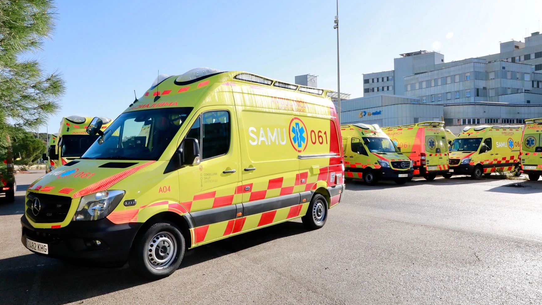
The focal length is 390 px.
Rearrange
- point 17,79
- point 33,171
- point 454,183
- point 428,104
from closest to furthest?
point 17,79, point 454,183, point 33,171, point 428,104

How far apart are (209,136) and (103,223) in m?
1.80

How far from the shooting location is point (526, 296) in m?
4.18

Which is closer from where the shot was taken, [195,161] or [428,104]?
[195,161]

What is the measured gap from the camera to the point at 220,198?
215 inches

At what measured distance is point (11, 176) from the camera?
11.0 metres

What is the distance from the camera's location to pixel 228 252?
6.05m

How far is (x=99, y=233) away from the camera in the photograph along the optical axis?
427 cm

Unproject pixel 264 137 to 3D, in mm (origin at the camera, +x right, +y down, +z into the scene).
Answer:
(-102, -237, 6332)

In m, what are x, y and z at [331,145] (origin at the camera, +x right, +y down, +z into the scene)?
(1.24, -0.14, 8.09)

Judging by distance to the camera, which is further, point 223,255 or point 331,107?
point 331,107

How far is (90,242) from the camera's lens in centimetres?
431

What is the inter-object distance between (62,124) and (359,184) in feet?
38.0

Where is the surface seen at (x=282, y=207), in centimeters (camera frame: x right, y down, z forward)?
(19, 94, 665)

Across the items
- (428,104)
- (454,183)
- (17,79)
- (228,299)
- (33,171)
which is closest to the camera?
(228,299)

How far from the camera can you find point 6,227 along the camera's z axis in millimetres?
8262

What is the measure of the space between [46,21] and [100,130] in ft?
8.29

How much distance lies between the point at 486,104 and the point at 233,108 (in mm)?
66207

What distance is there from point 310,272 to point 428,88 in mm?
81119

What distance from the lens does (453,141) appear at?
2137cm

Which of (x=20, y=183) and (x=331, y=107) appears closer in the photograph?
(x=331, y=107)

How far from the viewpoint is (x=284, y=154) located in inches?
264

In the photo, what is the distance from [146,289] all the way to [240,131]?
2.52 metres
